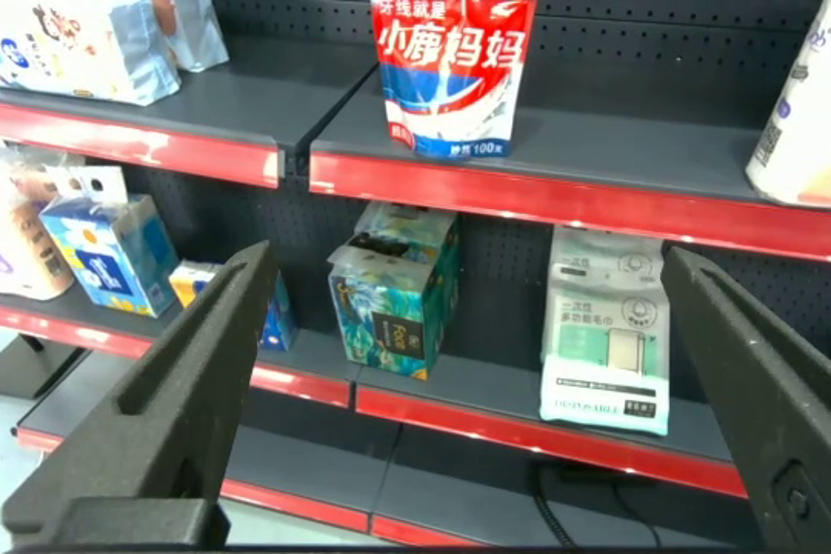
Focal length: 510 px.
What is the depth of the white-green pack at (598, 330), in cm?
69.7
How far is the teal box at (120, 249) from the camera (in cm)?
72.2
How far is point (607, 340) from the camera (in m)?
0.695
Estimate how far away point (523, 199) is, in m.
0.456
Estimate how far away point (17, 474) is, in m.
1.025
